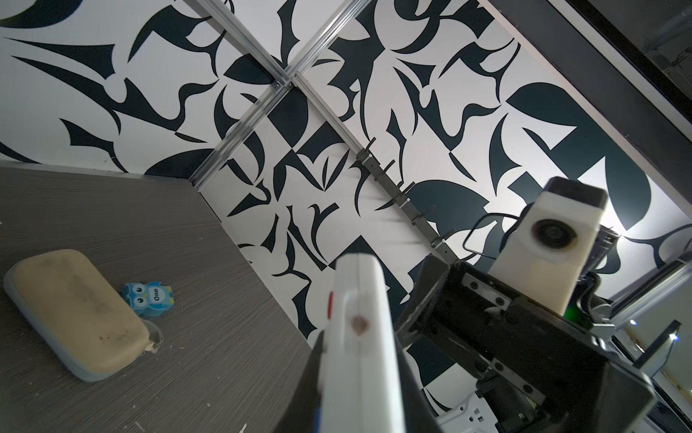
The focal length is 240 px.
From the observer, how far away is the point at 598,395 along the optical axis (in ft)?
0.41

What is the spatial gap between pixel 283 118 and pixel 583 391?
790 mm

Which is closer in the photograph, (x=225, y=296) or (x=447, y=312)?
(x=447, y=312)

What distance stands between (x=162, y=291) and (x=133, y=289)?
0.142 feet

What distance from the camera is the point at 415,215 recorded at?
65.7 centimetres

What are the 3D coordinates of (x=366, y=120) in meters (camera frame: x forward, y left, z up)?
(0.707, -0.034, 0.236)

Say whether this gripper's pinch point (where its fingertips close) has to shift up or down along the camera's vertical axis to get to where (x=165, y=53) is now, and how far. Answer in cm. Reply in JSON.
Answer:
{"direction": "up", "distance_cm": 33.2}

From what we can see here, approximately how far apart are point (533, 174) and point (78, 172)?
1030 millimetres

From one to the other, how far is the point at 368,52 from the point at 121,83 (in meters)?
0.58

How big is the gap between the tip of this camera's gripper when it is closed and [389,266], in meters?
0.62

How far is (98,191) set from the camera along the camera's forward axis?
48.7 cm

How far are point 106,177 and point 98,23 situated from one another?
0.934 ft

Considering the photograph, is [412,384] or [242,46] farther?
[242,46]

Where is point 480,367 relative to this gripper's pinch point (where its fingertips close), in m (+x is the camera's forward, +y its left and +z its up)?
(0.092, -0.098, -0.064)

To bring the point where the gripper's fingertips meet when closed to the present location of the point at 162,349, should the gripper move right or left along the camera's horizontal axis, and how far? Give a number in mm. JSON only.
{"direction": "left", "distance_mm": 314}

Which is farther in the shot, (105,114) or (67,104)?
(105,114)

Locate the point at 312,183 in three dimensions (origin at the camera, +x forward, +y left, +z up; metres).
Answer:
(0.738, 0.128, 0.067)

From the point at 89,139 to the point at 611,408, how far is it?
0.79 metres

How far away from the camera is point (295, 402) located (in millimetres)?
68

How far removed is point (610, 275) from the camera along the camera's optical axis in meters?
0.61

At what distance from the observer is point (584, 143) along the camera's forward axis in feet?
2.00

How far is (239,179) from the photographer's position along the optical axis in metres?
0.78

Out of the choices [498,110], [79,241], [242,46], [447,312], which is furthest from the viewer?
[498,110]

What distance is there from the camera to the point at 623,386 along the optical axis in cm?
12.5

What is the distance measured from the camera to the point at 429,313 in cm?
20.0

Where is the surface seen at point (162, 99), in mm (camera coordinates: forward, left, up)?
(535, 426, 222)

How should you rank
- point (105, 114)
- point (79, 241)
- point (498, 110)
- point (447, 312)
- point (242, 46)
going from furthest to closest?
point (498, 110)
point (242, 46)
point (105, 114)
point (79, 241)
point (447, 312)
